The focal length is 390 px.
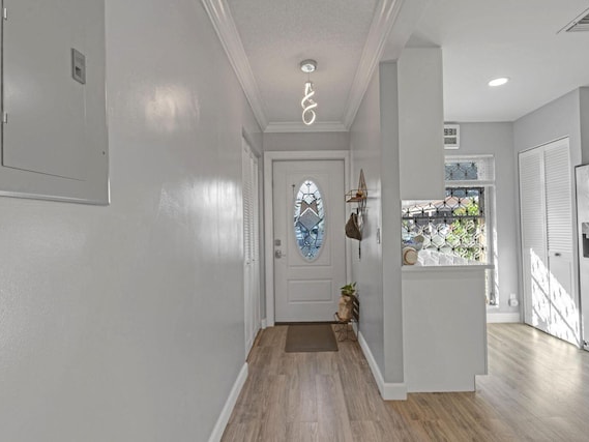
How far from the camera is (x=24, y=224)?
2.37ft

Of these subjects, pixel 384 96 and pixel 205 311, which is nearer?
pixel 205 311

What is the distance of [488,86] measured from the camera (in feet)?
12.2

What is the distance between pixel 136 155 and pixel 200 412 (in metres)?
1.29

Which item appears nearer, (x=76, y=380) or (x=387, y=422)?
(x=76, y=380)

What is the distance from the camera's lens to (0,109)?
643 mm

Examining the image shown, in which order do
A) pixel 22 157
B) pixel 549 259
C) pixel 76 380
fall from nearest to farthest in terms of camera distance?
pixel 22 157 < pixel 76 380 < pixel 549 259

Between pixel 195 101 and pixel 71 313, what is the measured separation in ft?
4.21

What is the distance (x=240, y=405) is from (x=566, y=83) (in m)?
4.07

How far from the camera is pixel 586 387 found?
9.38 feet

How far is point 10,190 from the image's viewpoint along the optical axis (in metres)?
0.67

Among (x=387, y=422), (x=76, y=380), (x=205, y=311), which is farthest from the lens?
(x=387, y=422)

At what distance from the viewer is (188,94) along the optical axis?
178cm

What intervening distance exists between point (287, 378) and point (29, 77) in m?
2.89

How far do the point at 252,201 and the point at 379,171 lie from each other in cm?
174

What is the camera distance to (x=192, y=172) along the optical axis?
1.83 meters

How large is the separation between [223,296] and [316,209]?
268 centimetres

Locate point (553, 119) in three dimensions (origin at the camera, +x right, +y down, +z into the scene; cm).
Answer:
(279, -110, 414)

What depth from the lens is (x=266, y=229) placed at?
4.73 metres

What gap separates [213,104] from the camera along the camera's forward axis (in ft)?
7.46

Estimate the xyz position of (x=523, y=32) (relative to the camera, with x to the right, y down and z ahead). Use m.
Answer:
(1.63, -1.34, 2.73)

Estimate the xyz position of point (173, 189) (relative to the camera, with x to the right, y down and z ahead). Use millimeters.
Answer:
(-483, -124, 1561)

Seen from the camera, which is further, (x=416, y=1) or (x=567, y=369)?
(x=567, y=369)
